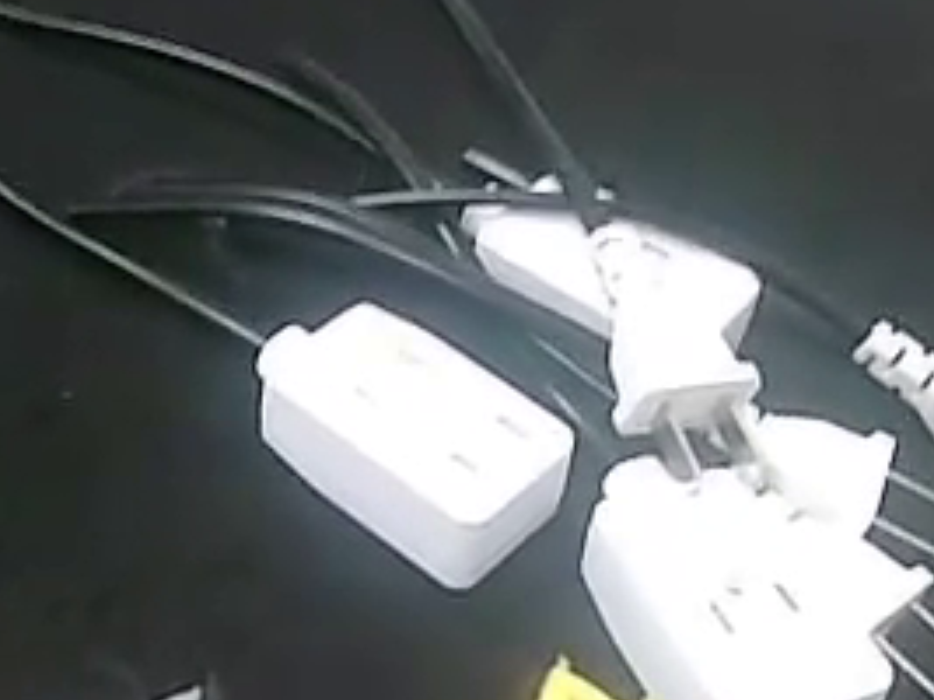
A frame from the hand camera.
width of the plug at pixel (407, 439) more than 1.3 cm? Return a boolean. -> True
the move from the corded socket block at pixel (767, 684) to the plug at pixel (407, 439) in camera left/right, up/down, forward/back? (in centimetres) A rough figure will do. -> Left: 5 cm, up: 4 cm, forward: 2 cm
